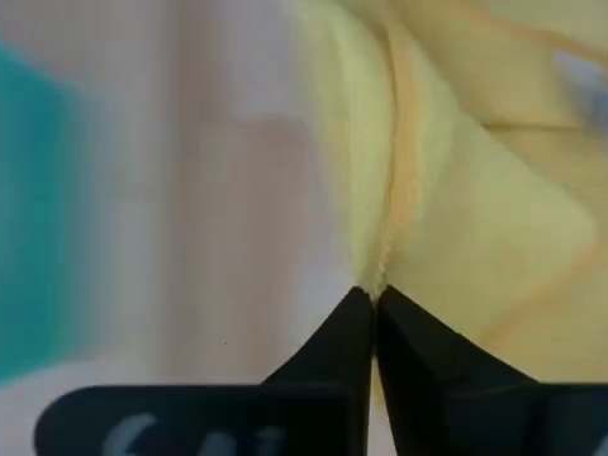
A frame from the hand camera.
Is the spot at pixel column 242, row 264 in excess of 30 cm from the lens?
Nope.

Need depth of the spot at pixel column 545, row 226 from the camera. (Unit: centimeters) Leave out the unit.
14.8

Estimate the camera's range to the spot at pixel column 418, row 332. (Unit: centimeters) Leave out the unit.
7.4

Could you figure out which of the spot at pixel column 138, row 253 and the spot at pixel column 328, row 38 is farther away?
spot at pixel column 138, row 253

